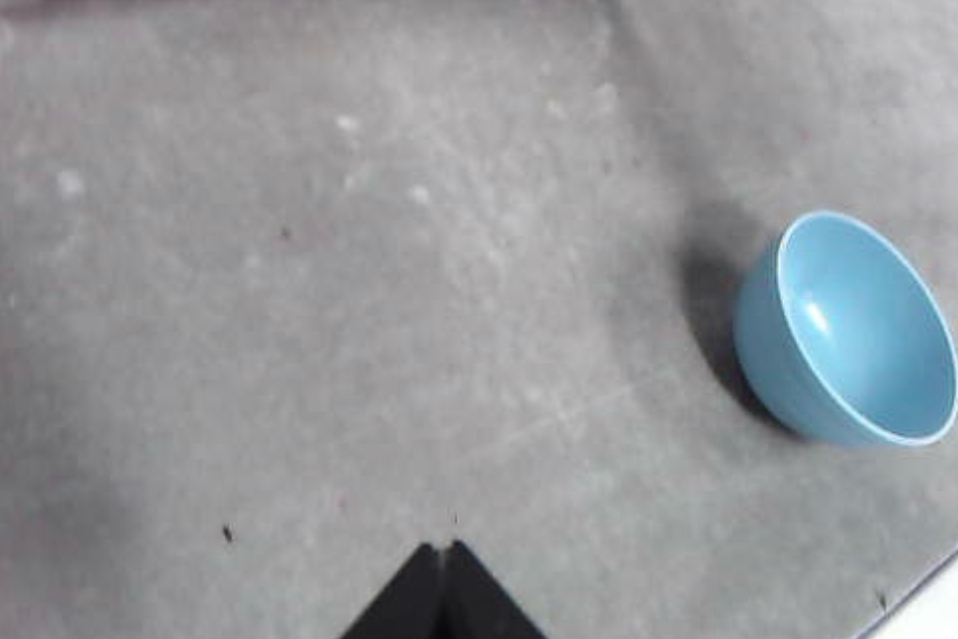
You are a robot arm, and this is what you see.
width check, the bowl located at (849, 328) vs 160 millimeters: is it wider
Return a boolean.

false

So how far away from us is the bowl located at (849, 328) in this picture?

approx. 496 millimeters

